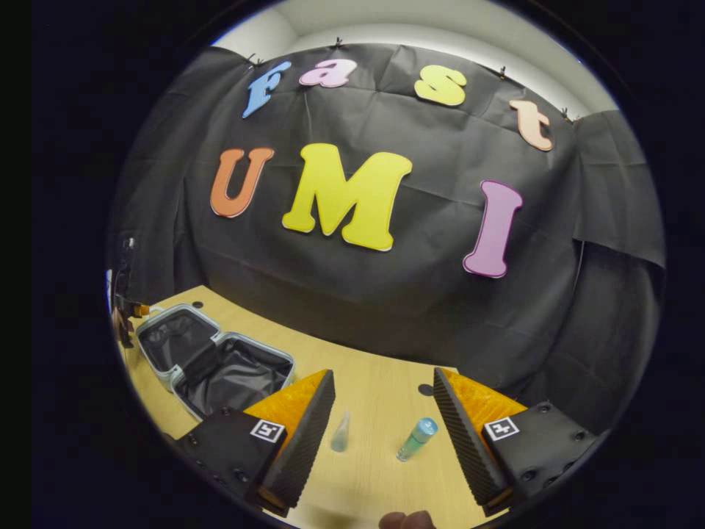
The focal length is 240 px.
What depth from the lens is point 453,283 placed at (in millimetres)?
681

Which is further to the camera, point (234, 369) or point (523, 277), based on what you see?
point (523, 277)

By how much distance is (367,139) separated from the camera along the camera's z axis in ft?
2.214

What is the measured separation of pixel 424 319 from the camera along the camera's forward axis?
720 mm

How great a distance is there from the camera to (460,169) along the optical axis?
630 millimetres

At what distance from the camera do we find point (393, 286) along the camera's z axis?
717mm

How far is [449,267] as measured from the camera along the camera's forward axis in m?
0.676

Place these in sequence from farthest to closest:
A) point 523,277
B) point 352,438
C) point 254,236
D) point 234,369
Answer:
point 254,236
point 523,277
point 234,369
point 352,438

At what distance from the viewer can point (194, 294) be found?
2.846 feet

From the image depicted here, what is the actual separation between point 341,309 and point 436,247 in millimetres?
374

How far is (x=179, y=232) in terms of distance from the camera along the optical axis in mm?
875

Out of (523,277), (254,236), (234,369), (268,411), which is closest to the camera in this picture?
(268,411)

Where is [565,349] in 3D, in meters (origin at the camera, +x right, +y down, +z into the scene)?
(0.817, 0.353, 0.604)

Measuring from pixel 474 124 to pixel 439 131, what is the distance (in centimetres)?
12.8

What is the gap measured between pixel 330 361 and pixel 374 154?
0.727 metres

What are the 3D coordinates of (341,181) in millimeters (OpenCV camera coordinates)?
(-39, -290, 709)

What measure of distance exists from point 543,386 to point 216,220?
1524 millimetres

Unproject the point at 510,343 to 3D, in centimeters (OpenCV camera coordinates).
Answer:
(55.4, 30.7, 67.8)

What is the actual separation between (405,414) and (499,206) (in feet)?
2.333

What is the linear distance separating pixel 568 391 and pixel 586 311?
1.196 feet

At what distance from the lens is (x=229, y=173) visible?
2.547ft

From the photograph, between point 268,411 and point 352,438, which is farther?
point 352,438

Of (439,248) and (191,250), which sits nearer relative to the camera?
(439,248)
